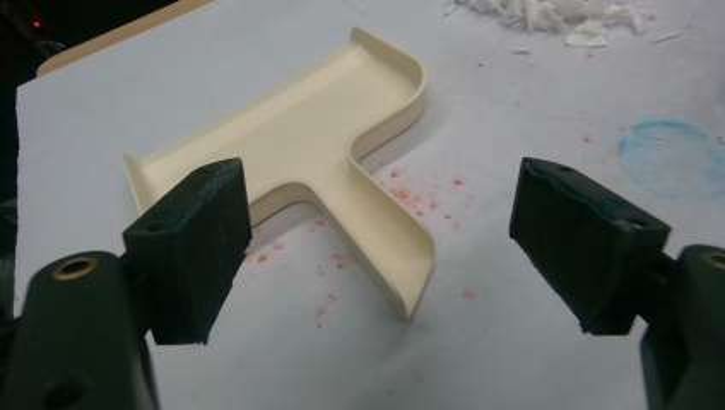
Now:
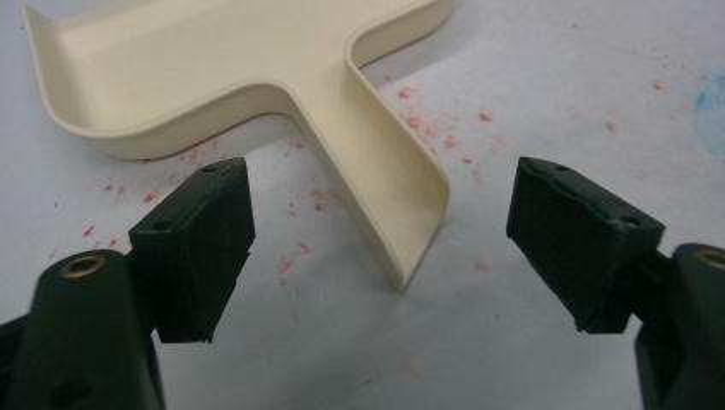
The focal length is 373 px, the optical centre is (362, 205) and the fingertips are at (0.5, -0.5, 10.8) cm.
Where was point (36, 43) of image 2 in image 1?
[132, 177]
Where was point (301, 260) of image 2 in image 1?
[331, 307]
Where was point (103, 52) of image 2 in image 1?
[173, 175]
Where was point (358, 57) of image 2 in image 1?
[356, 153]
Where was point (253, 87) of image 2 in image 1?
[283, 186]
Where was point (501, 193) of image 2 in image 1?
[477, 237]
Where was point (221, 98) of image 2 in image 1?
[262, 196]
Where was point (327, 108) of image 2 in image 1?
[338, 192]
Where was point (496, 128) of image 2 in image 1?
[468, 189]
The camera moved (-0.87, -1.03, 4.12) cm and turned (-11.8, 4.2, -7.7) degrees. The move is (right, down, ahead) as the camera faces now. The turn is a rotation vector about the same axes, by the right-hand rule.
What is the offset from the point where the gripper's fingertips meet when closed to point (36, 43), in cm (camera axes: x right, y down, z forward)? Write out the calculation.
Same point in image 1: (132, 177)
Lens distortion: small
Corrected for the turn = (132, 177) rotated by (11.8, -4.2, 7.7) degrees = (92, 58)
Parallax in x = 92 - 36 = 56 px
Pixels from centre = 92 - 362 = -270 px
Depth = (focal length * move right - pixels from centre * move ahead) / parallax = (373 * (-0.87) - (-270) * 4.12) / 56 = (-324.51 - (-1112.4)) / 56 = 787.89 / 56 = 14.1 cm
Right of the camera: about -12.5 cm
Down from the camera: about -6.1 cm
From the fingertips = (right, down, depth) - fingertips = (-12.5, -6.1, 14.1) - (0.5, -0.5, 10.8) = (-13.0, -5.6, 3.3) cm
If I closed now, would that point be between the fingertips? no
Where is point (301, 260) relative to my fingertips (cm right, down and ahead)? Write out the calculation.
Same point in image 1: (331, 307)
Lens distortion: small
Corrected for the turn = (331, 307) rotated by (11.8, -4.2, 7.7) degrees = (297, 222)
Parallax in y = 222 - 260 = -38 px
Pixels from centre = 222 - 205 = 17 px
Depth = (focal length * move down - pixels from centre * move ahead) / parallax = (373 * (-1.03) - 17 * 4.12) / (-38) = (-384.19 - 70.04) / (-38) = -454.23 / (-38) = 12.0 cm
Right of the camera = (x - centre x) * depth / focal length = (301 - 362) * 12.0 / 373 = -2.0 cm
Down from the camera = (y - centre y) * depth / focal length = (260 - 205) * 12.0 / 373 = 1.8 cm
From the fingertips = (right, down, depth) - fingertips = (-2.0, 1.8, 12.0) - (0.5, -0.5, 10.8) = (-2.5, 2.3, 1.2) cm
If I closed now, would that point be between the fingertips? no
